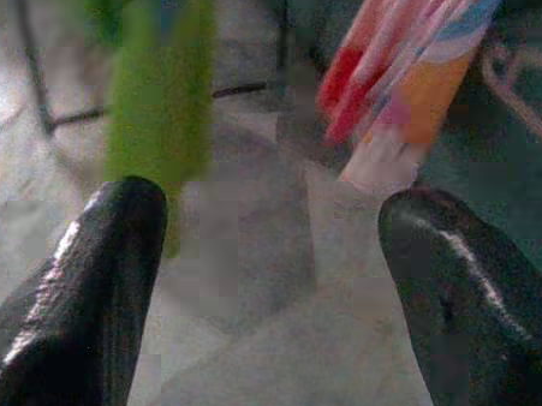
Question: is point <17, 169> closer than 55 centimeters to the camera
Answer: nope

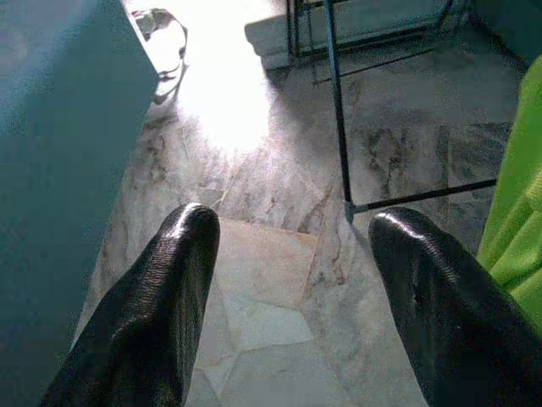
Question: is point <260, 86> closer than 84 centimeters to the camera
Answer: nope

